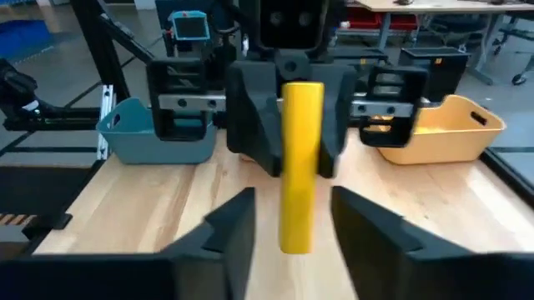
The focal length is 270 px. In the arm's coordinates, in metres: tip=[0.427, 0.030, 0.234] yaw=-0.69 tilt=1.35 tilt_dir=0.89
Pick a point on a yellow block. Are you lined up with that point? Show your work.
Yellow block: at (303, 94)
Spot straight below the gripper: (294, 216)
Error right in the picture ≈ 0.005 m
Error up in the picture ≈ 0.019 m
Picture right, in the arm's axes = (cos(yaw), sin(yaw)) = (cos(-0.69), sin(-0.69)) = (0.771, -0.637)
Picture up, in the arm's axes = (-sin(yaw), cos(yaw)) = (0.637, 0.771)
Move = error right × picture right + error up × picture up = 0.005 × (0.771, -0.637) + 0.019 × (0.637, 0.771) = (0.016, 0.011) m
Goal = tip + move = (0.427, 0.030) + (0.016, 0.011) = (0.443, 0.041) m
Distance to move = √(0.016² + 0.011²) = 0.019 m
Lined up (within 0.02 m)? 0.019 < 0.02, so yes
